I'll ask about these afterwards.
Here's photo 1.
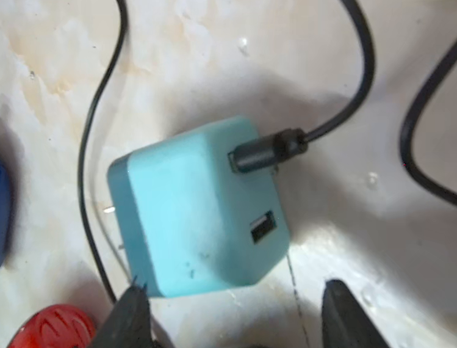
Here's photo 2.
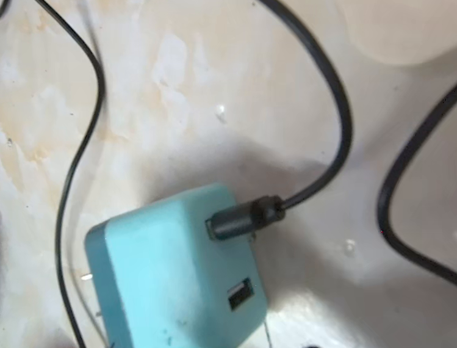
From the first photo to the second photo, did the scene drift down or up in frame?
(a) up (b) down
b
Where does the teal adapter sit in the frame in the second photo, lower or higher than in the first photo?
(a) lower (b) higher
a
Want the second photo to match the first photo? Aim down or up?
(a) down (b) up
a
